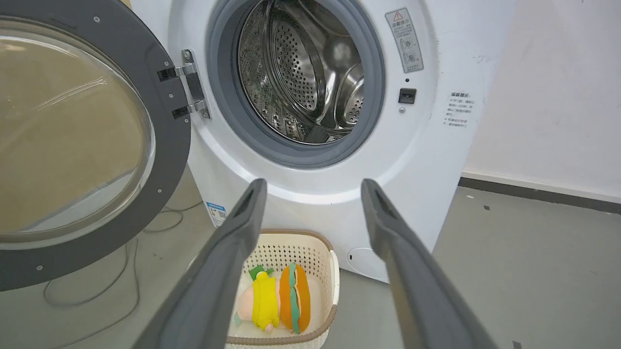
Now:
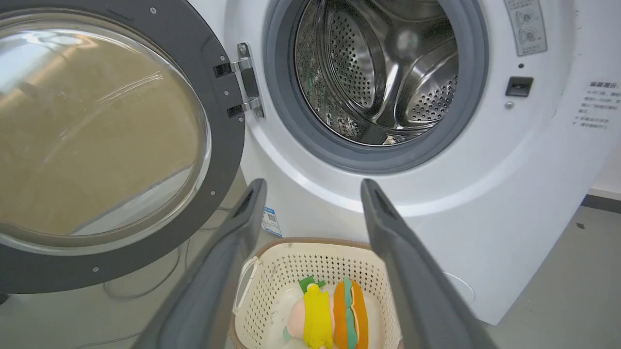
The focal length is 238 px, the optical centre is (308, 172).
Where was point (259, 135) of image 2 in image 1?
[205, 135]
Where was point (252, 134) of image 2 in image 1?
[198, 134]
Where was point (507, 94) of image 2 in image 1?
[399, 101]
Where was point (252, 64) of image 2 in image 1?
[196, 69]
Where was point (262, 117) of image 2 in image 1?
[208, 118]
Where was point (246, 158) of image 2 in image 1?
[192, 156]
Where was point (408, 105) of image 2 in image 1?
[345, 109]
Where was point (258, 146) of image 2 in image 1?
[205, 145]
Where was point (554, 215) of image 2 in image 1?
[441, 194]
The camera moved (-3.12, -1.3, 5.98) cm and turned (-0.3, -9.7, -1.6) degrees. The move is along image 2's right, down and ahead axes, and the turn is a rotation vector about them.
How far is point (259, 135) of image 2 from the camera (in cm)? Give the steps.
In image 1: (205, 135)
Lens distortion: small
With the camera's turn undone = (205, 135) rotated by (0.3, 9.7, 1.6) degrees = (251, 134)
Shift in x = 251 - 259 = -8 px, too small to triangulate
Estimated depth: about 52.0 cm
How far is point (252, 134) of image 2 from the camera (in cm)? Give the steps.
In image 1: (198, 134)
Lens distortion: small
With the camera's turn undone = (198, 134) rotated by (0.3, 9.7, 1.6) degrees = (245, 133)
Shift in x = 245 - 252 = -7 px, too small to triangulate
Estimated depth: about 52.1 cm
